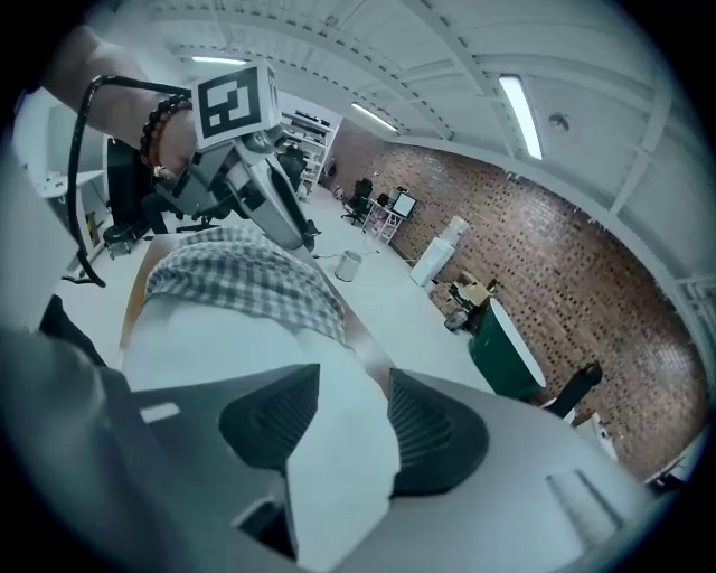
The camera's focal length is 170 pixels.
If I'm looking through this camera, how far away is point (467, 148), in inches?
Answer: Roughly 93.0 inches.
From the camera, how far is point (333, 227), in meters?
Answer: Roughly 3.139 meters.
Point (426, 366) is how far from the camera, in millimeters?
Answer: Roughly 1507 millimeters.
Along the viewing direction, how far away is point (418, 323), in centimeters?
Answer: Roughly 198.4 centimeters.
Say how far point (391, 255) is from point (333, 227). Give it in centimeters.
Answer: Roughly 121.8 centimeters.
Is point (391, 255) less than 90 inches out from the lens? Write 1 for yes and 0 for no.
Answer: 0
